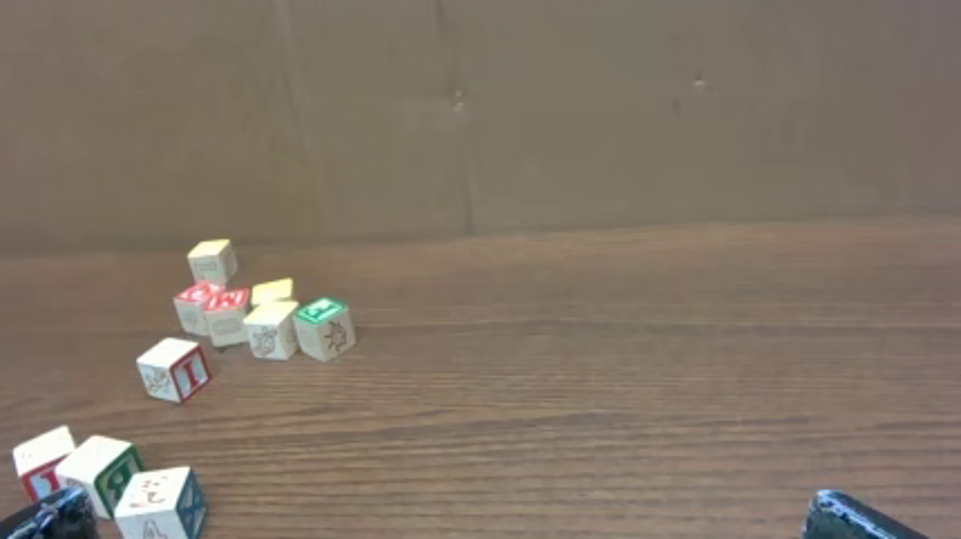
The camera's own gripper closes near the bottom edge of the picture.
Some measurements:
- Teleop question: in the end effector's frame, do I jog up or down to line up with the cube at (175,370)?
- down
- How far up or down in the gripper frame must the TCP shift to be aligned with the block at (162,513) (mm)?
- down by 179 millimetres
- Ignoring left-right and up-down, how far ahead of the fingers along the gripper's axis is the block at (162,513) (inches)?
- approx. 7.5 inches
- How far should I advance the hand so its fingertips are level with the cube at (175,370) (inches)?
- approx. 12.8 inches
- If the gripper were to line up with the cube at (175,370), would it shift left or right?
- left
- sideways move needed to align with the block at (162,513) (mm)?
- left by 136 millimetres
